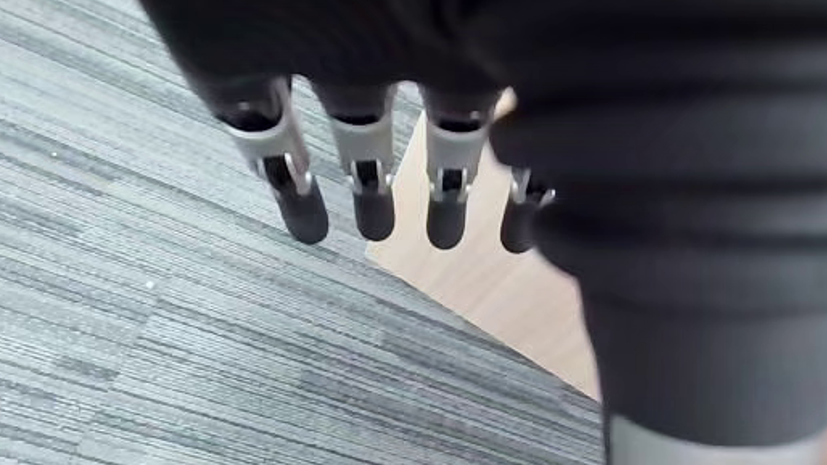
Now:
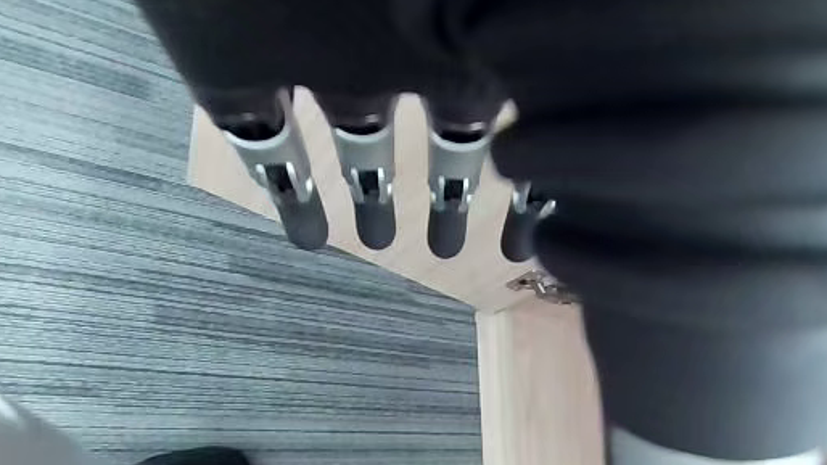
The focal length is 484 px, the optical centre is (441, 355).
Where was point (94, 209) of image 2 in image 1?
[272, 271]
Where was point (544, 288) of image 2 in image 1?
hidden
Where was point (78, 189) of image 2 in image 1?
[263, 250]
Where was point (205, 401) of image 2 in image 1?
out of view
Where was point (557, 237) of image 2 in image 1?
on the gripper
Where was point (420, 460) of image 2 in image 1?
out of view
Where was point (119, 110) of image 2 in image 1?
hidden
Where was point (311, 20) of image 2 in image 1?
on the gripper
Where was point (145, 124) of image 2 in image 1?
[335, 203]
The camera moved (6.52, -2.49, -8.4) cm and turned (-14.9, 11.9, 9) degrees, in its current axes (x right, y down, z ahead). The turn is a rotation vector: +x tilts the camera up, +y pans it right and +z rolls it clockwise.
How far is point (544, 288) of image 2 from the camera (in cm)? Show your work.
Match in image 1: hidden, so can't triangulate
Depth by eye ≈ 63.4 cm
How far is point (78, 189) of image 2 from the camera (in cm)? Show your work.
Match in image 1: (263, 250)
Lens distortion: small
Corrected for the turn = (263, 250) rotated by (14.9, -11.9, -9) degrees = (83, 131)
Disparity in y = 131 − 189 = -58 px
Pixels from centre = 131 − 355 = -224 px
Depth = (focal length × move down − pixels from centre × move ahead) ÷ disparity = (484 × (-2.49) − (-224) × (-8.4)) ÷ (-58) = (-1205.16 − 1881.6) ÷ (-58) = -3086.76 ÷ (-58) = 53.2 cm
